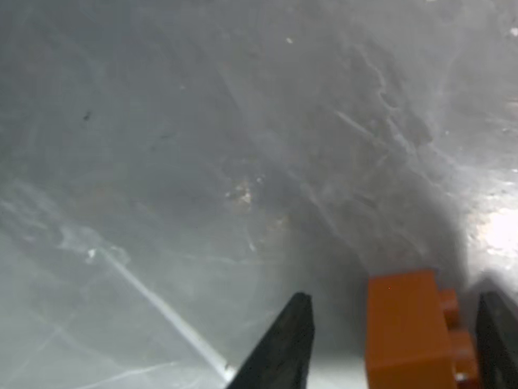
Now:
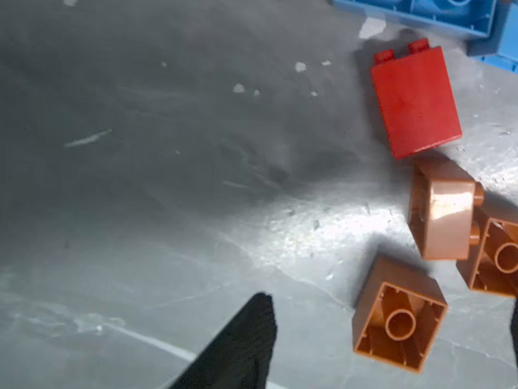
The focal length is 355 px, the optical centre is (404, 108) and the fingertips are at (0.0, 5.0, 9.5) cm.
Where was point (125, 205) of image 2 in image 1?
[186, 89]
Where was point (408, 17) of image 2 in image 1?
out of view
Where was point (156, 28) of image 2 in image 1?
out of view
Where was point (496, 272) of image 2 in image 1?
out of view
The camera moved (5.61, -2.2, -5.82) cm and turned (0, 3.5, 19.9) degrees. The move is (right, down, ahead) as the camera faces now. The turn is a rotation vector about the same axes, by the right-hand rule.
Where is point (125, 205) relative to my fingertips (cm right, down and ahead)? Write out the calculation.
In image 1: (186, 89)
Lens distortion: small
Corrected for the turn = (186, 89) rotated by (0, -3.5, -19.9) degrees = (162, 170)
Parallax in x = 162 - 125 = 37 px
Pixels from centre = 162 - 404 = -242 px
Depth = (focal length × move right - pixels from centre × move ahead) / parallax = (355 × 5.61 - (-242) × (-5.82)) / 37 = (1991.55 - 1408.44) / 37 = 583.11 / 37 = 15.8 cm
Right of the camera ≈ -12.5 cm
Down from the camera ≈ 4.0 cm
From the fingertips = (right, down, depth) - fingertips = (-12.5, 4.0, 15.8) - (0.0, 5.0, 9.5) = (-12.5, -1.0, 6.3) cm
Between the fingers? no
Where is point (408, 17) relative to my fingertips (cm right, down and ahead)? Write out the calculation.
In image 1: out of view, so can't triangulate
Depth ≈ 13.8 cm
Right of the camera ≈ 0.2 cm
Down from the camera ≈ -3.3 cm
From the fingertips = (right, down, depth) - fingertips = (0.2, -3.3, 13.8) - (0.0, 5.0, 9.5) = (0.2, -8.3, 4.3) cm
Between the fingers? no
